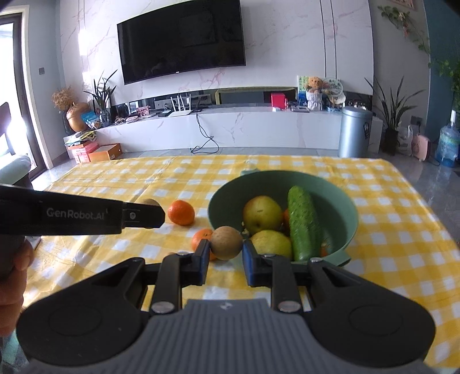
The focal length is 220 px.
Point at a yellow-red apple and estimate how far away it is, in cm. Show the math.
Position in the image: (262, 214)
Edges: (242, 217), (282, 210)
Size in pixels = √((282 − 242)² + (217 − 210)²) = 41 px
Real size ≈ 6.0 cm
Distance = focal length × real size / size in pixels = 220 × 6.0 / 41 = 32.2 cm
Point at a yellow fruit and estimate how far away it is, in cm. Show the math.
Position in the image: (272, 243)
Edges: (249, 239), (291, 246)
Size in pixels = √((291 − 249)² + (246 − 239)²) = 43 px
Real size ≈ 5.1 cm
Distance = focal length × real size / size in pixels = 220 × 5.1 / 43 = 26.1 cm
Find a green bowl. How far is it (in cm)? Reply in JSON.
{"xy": [346, 207], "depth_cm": 26.6}
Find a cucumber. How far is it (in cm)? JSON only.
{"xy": [303, 221], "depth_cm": 24.5}
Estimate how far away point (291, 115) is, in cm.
158.4
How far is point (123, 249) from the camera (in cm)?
32.9
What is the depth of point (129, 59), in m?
1.638
